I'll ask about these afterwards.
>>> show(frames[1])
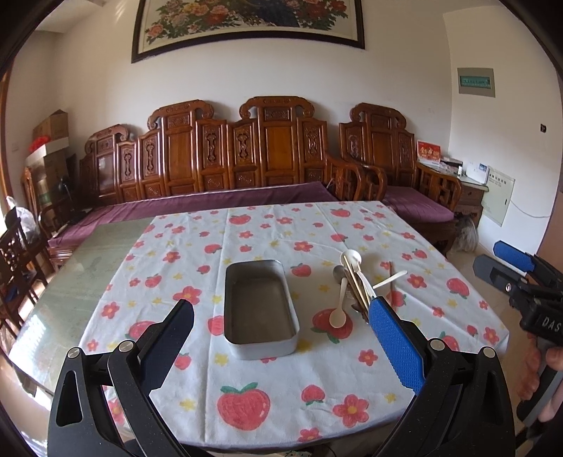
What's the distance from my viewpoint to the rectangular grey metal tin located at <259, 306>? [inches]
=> roughly 16.8 inches
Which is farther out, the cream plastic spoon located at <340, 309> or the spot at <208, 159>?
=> the spot at <208, 159>
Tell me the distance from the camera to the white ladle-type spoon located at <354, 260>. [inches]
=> roughly 21.0 inches
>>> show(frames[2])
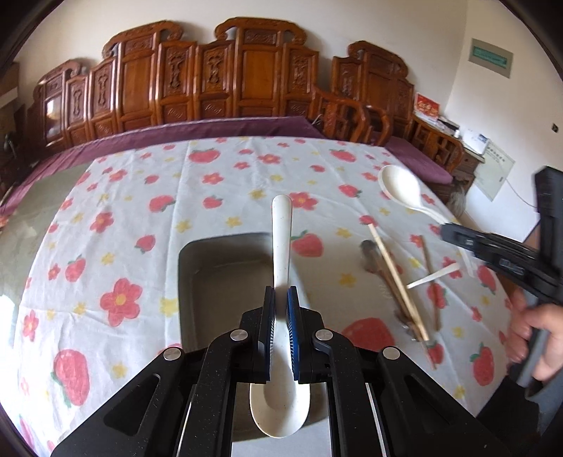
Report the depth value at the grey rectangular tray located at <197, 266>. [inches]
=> roughly 9.8 inches
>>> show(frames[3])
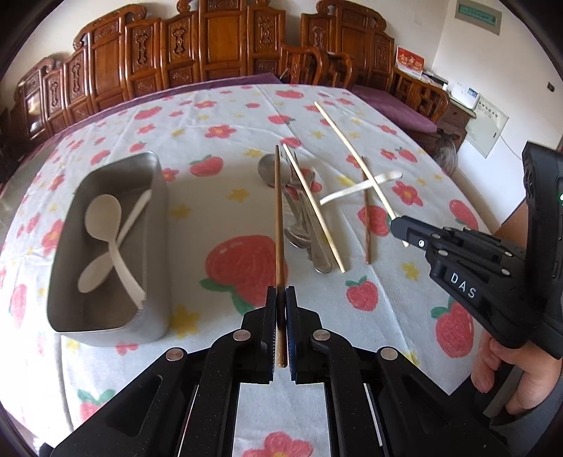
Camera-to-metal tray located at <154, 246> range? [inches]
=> roughly 6.4 inches
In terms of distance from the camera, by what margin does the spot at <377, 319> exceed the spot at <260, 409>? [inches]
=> roughly 2.0 inches
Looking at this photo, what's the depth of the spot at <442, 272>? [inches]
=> roughly 4.2 inches
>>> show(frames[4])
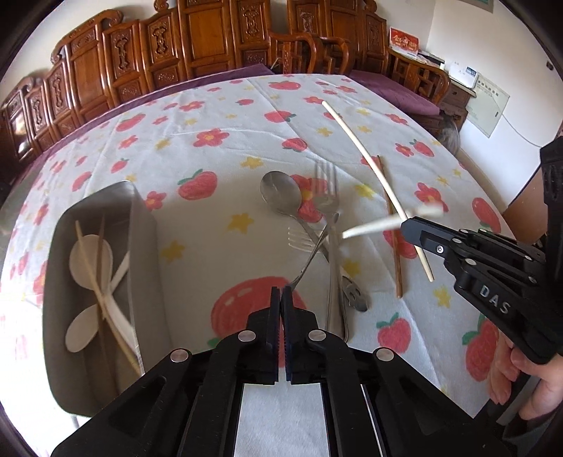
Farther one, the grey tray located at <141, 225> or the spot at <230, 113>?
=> the spot at <230, 113>
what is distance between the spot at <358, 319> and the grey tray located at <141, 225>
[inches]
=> roughly 8.0 inches
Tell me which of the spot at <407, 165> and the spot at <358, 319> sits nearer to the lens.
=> the spot at <358, 319>
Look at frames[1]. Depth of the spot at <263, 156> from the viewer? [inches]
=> roughly 55.2 inches
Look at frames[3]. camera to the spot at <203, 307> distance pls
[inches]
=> roughly 6.9 inches
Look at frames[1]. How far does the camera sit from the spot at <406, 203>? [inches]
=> roughly 45.0 inches
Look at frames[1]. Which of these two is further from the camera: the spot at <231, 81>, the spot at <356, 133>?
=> the spot at <356, 133>
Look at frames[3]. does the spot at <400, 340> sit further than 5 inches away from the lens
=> yes
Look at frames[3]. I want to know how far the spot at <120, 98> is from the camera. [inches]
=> roughly 31.0 inches
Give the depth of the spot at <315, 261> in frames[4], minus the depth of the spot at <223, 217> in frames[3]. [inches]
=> -1.7 inches
